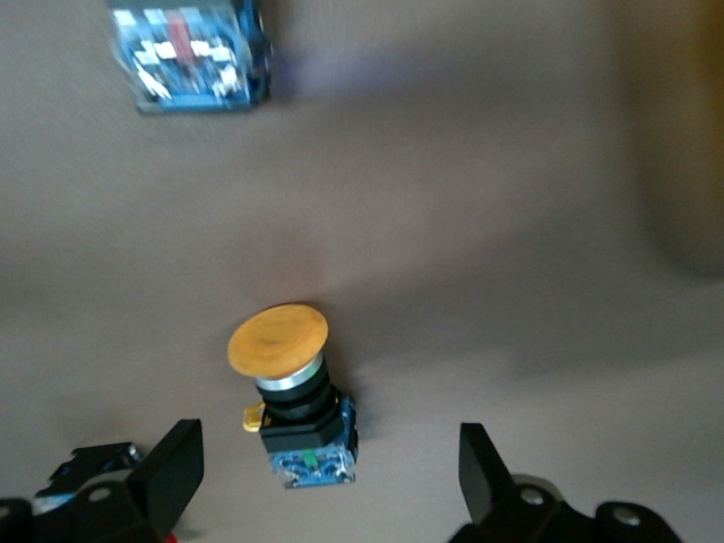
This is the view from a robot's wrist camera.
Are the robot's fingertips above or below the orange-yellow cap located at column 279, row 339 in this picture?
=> below
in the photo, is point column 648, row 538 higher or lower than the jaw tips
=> lower
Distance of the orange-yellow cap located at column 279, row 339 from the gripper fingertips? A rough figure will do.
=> approximately 4 cm
